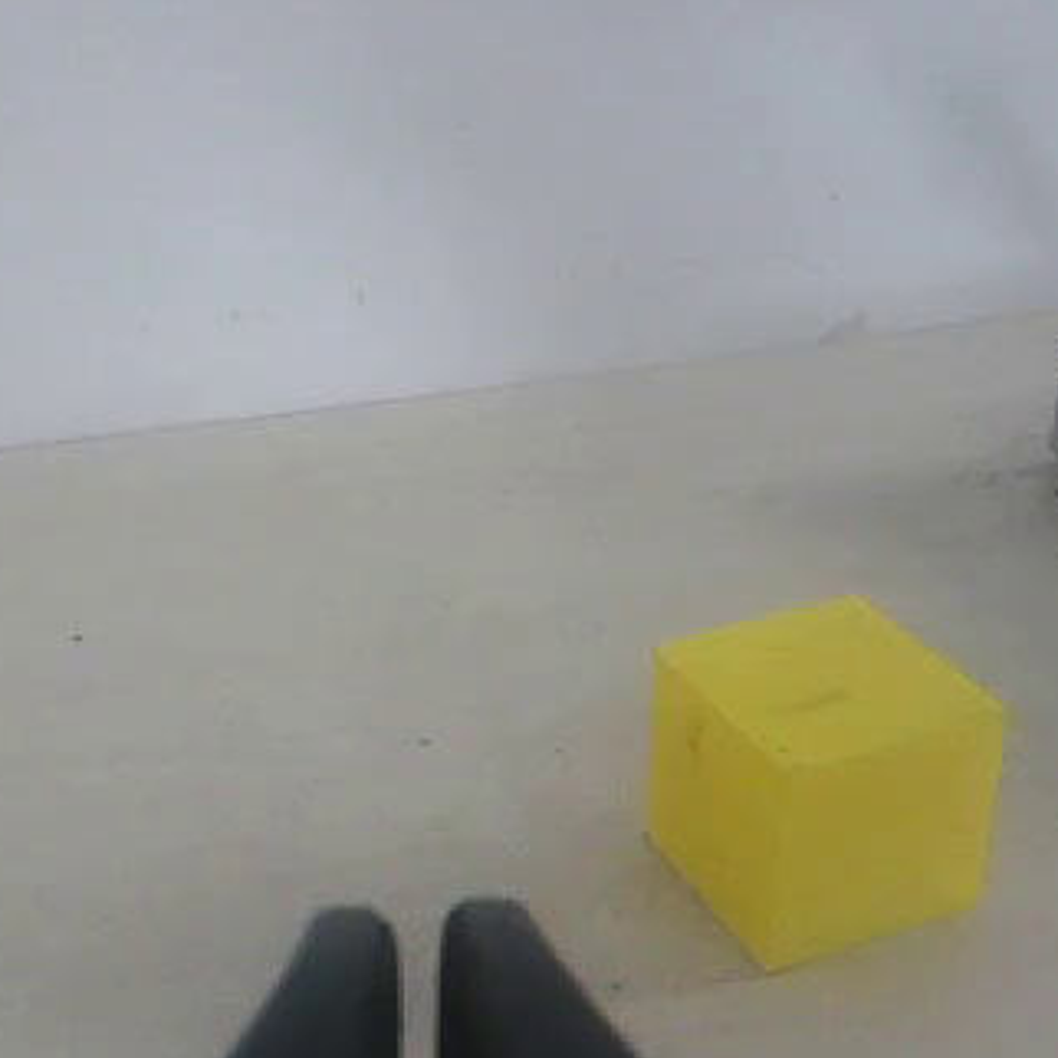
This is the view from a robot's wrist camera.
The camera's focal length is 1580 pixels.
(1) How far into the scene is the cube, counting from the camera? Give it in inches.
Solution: About 14.2 inches.
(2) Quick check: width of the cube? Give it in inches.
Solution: About 3.6 inches.
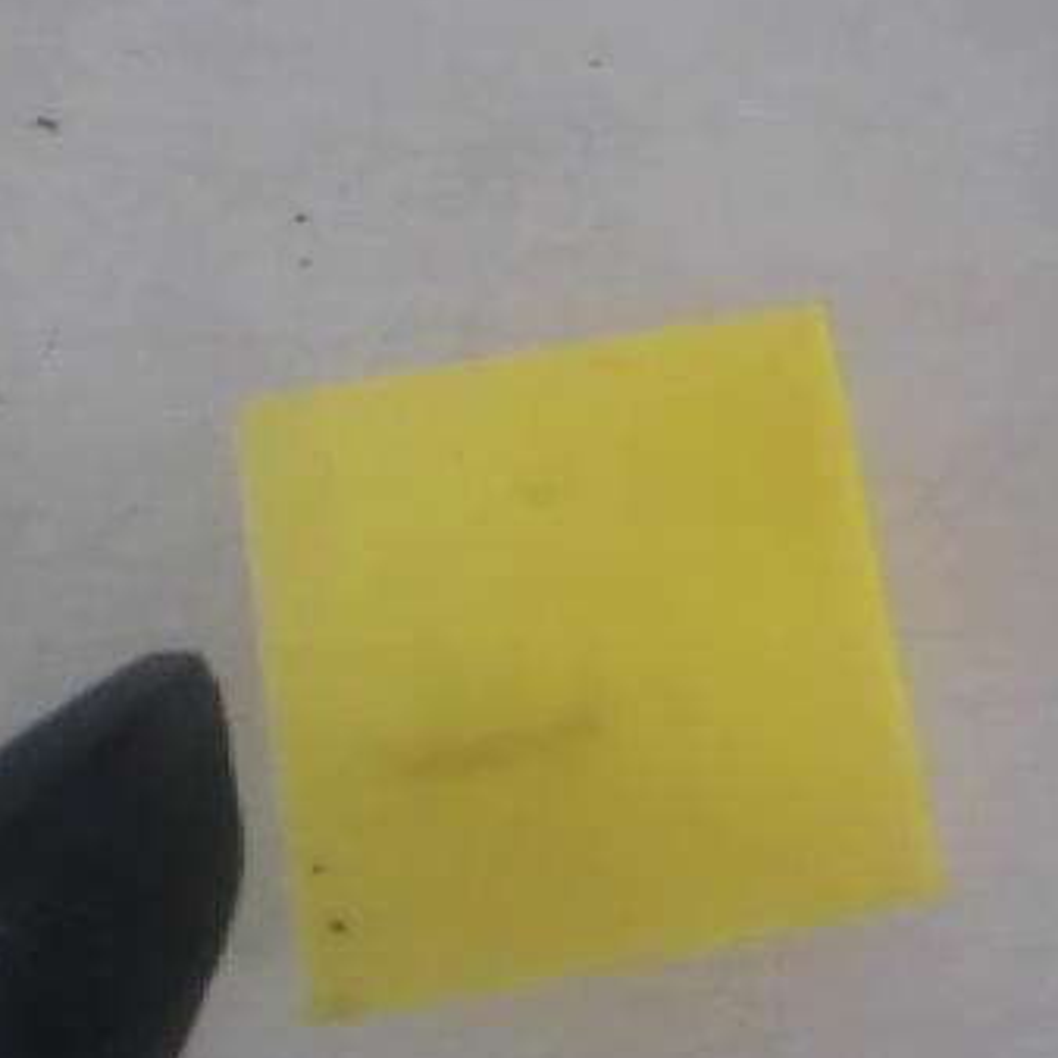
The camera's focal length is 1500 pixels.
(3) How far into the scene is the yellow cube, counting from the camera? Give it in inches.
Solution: About 6.0 inches.
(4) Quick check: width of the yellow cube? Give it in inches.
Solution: About 2.4 inches.
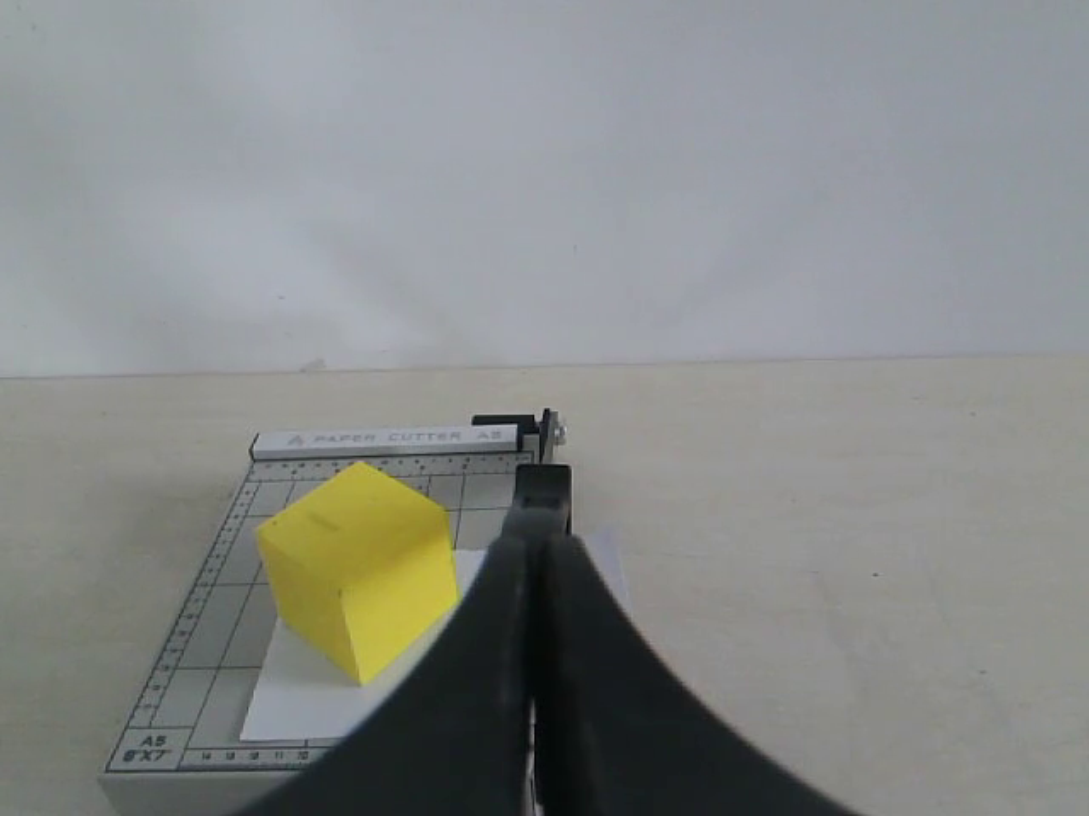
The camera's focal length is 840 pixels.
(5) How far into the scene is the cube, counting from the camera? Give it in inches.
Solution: About 13.9 inches.
